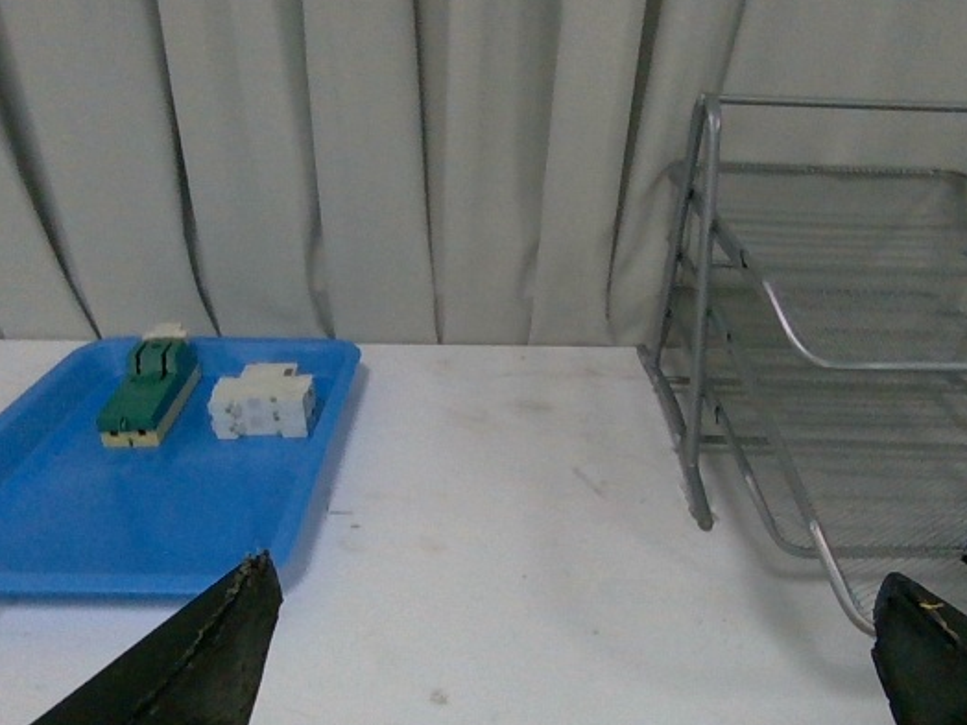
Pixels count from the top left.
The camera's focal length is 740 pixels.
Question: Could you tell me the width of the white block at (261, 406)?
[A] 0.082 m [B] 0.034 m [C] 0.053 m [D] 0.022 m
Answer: [A]

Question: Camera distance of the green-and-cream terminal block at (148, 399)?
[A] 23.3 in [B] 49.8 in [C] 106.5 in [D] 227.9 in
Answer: [A]

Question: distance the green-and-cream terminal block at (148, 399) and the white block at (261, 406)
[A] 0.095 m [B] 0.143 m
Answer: [A]

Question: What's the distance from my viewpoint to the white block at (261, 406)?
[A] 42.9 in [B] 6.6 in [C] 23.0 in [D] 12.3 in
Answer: [C]

